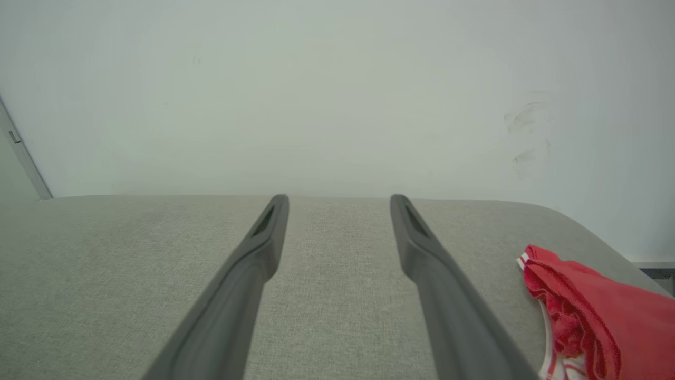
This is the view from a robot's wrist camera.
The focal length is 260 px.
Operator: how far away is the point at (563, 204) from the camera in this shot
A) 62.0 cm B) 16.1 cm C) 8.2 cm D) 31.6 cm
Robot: A) 62.0 cm
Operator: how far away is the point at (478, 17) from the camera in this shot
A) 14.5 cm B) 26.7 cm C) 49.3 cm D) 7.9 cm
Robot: C) 49.3 cm
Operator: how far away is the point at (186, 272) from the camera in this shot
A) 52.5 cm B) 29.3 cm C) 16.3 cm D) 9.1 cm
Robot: B) 29.3 cm
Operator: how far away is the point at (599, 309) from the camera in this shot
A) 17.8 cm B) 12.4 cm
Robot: A) 17.8 cm
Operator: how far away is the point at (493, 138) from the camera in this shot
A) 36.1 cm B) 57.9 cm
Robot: B) 57.9 cm
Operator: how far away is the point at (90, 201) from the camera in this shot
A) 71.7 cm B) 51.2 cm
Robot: B) 51.2 cm
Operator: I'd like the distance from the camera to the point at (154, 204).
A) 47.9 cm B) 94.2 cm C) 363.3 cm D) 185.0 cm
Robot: A) 47.9 cm
